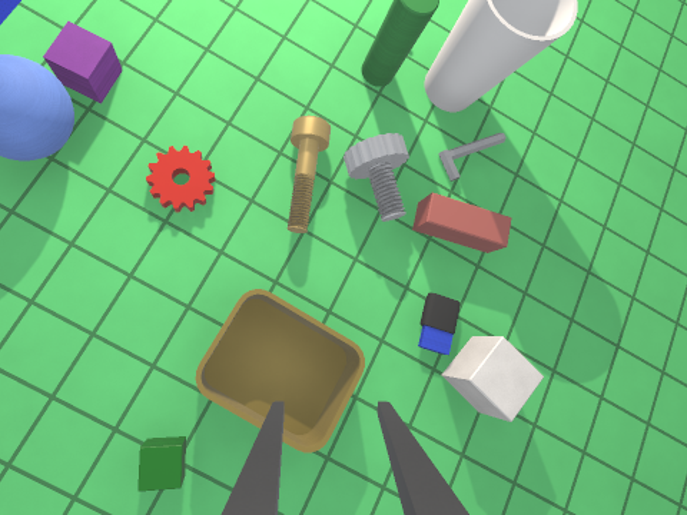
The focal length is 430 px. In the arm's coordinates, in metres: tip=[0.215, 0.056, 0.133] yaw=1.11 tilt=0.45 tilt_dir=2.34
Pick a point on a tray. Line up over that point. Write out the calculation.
Tray: at (281, 368)
Going straight down, the gripper lands at: (276, 369)
Gap right in the image ≈ 0.003 m
Gap up in the image ≈ 0.001 m
Image right, in the arm's axes = (cos(yaw), sin(yaw)) = (cos(1.11), sin(1.11)) = (0.445, 0.896)
Image up, in the arm's axes = (-sin(yaw), cos(yaw)) = (-0.896, 0.445)
Move = gap right × image right + gap up × image up = 0.003 × (0.445, 0.896) + 0.001 × (-0.896, 0.445) = (0.000, 0.003) m
New position = tip + move = (0.215, 0.056) + (0.000, 0.003) = (0.215, 0.059) m
Distance to move = √(0.000² + 0.003²) = 0.003 m
Lined up before moving (within 0.02 m)? 0.003 < 0.02, so yes
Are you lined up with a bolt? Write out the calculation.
Bolt: at (379, 170)
Going straight down, the gripper lands at: (276, 369)
Gap right in the image ≈ 0.073 m
Gap up in the image ≈ 0.148 m
Image right, in the arm's axes = (cos(yaw), sin(yaw)) = (cos(1.11), sin(1.11)) = (0.445, 0.896)
Image up, in the arm's axes = (-sin(yaw), cos(yaw)) = (-0.896, 0.445)
Move = gap right × image right + gap up × image up = 0.073 × (0.445, 0.896) + 0.148 × (-0.896, 0.445) = (-0.100, 0.131) m
New position = tip + move = (0.215, 0.056) + (-0.100, 0.131) = (0.115, 0.187) m
Distance to move = √((-0.100)² + 0.131²) = 0.165 m
Lined up (within 0.02 m)? 0.165 ≥ 0.02, so no
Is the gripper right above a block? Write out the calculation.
Block: at (162, 464)
Going straight down, the gripper lands at: (276, 369)
Gap right in the image ≈ -0.074 m
Gap up in the image ≈ -0.056 m
Image right, in the arm's axes = (cos(yaw), sin(yaw)) = (cos(1.11), sin(1.11)) = (0.445, 0.896)
Image up, in the arm's axes = (-sin(yaw), cos(yaw)) = (-0.896, 0.445)
Move = gap right × image right + gap up × image up = -0.074 × (0.445, 0.896) + (-0.056) × (-0.896, 0.445) = (0.017, -0.091) m
New position = tip + move = (0.215, 0.056) + (0.017, -0.091) = (0.232, -0.035) m
Distance to move = √(0.017² + (-0.091)²) = 0.093 m
Lined up (within 0.02 m)? 0.093 ≥ 0.02, so no
